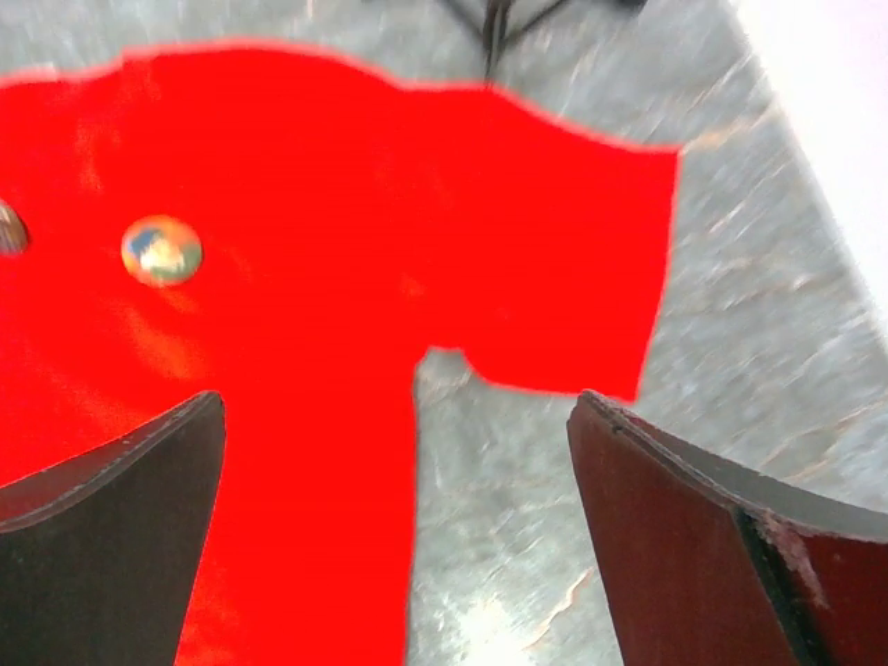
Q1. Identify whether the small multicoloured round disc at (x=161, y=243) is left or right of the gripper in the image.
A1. Left for the small multicoloured round disc at (x=161, y=243).

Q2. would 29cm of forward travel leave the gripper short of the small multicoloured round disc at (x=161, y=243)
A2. No.

